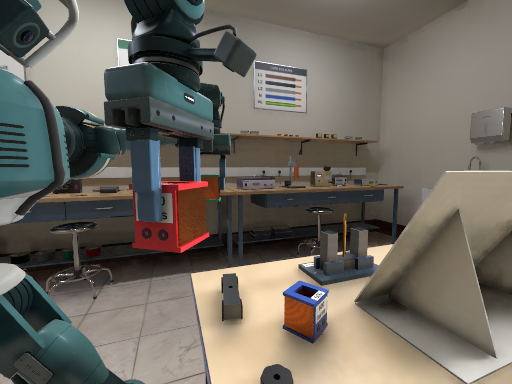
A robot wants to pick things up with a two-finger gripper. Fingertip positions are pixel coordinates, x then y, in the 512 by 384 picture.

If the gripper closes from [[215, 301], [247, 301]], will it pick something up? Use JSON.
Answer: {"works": true}

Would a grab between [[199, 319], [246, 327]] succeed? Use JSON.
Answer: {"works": false, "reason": "slips"}

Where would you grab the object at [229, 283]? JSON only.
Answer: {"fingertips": [[218, 300], [243, 297]]}

